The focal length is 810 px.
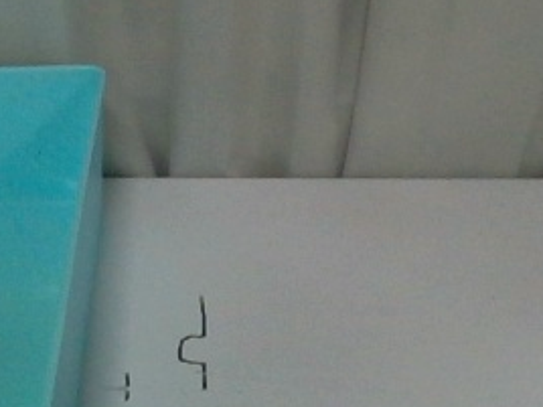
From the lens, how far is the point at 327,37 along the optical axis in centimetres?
52.8

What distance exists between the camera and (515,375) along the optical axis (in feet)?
1.50

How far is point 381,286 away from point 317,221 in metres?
0.07

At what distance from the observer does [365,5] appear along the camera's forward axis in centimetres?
52.1

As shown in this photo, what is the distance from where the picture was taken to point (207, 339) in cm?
46.1

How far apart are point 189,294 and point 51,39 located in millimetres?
185

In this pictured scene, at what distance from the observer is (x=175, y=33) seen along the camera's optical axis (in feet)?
1.70

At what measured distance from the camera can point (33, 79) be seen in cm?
49.5

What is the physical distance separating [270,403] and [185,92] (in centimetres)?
22.1

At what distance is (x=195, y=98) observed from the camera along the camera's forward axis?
0.55m

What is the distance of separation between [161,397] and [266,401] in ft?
0.18

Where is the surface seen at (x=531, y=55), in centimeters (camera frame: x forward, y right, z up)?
(54.0, 17.1, 9.8)

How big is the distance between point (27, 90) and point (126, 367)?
0.19 m

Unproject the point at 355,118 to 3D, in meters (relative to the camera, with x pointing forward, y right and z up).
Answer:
(0.567, 0.058, 0.060)

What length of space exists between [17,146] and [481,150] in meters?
0.33

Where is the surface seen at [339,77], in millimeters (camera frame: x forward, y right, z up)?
(551, 46, 86)

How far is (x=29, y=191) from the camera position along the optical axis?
21.33 inches

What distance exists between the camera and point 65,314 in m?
0.33
